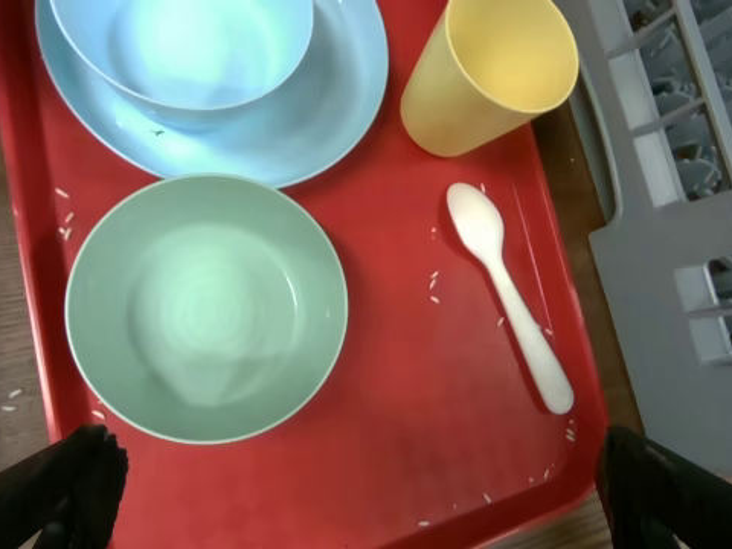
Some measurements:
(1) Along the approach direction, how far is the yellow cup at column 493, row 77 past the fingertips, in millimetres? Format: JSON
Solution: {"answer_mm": 241}
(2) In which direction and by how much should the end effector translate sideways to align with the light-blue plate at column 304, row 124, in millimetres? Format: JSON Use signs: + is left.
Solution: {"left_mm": 32}
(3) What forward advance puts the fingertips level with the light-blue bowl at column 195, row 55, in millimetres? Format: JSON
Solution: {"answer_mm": 232}
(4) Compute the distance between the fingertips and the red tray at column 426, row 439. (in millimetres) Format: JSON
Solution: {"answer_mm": 201}
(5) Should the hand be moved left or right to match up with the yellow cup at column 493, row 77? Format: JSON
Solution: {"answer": "right"}
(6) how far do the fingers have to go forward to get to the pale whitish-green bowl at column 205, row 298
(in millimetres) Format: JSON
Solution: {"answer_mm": 156}
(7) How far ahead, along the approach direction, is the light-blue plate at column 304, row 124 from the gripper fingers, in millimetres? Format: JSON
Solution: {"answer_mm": 228}
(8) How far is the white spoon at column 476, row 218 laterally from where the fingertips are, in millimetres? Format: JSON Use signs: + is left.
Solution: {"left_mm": -73}
